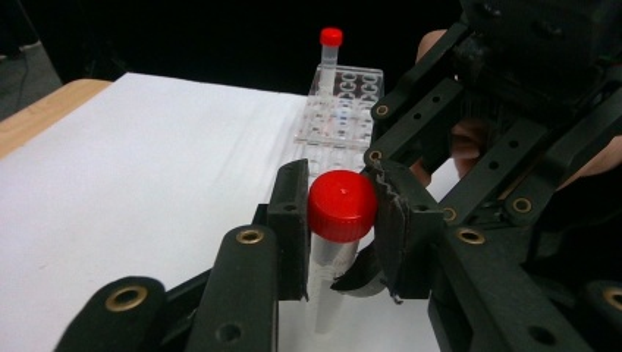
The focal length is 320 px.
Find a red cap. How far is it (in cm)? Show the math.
Position in the image: (342, 195)
Endpoints: (342, 170), (342, 242)
Size in pixels = 242 - 170 = 72 px
Actual size ≈ 2.2 cm
Distance = focal length × actual size / size in pixels = 320 × 2.2 / 72 = 9.8 cm
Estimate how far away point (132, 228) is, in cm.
28.5
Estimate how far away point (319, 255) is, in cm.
10.1
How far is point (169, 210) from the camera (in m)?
0.303
